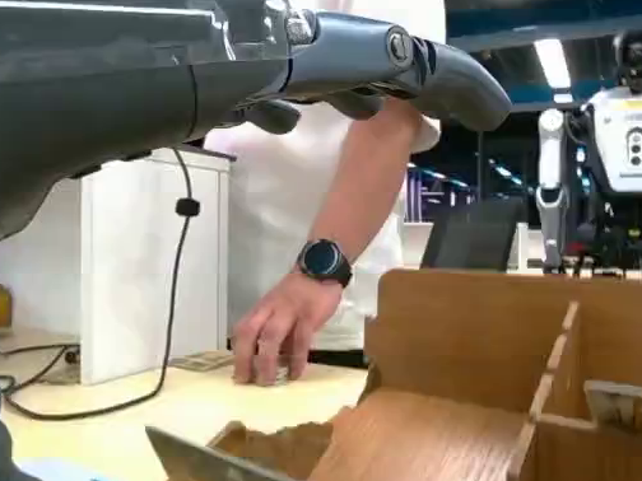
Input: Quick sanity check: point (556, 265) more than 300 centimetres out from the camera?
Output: no
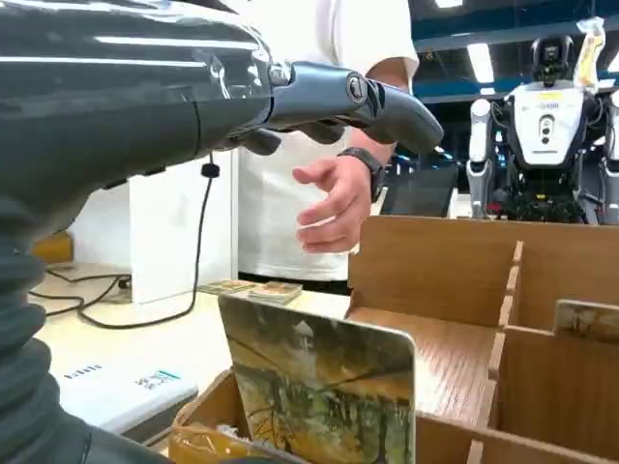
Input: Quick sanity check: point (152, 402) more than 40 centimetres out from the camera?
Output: no
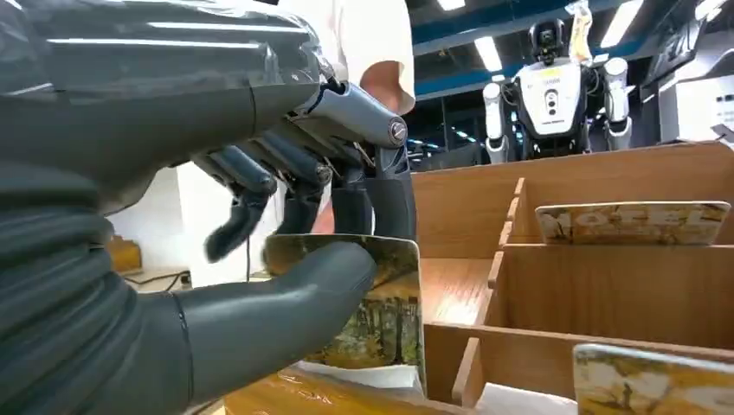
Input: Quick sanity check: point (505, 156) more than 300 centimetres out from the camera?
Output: no
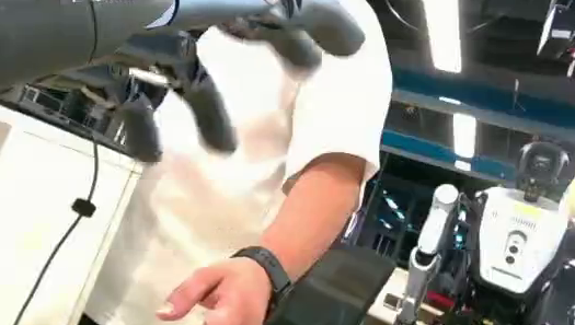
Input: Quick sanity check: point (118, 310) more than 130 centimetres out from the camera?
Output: no
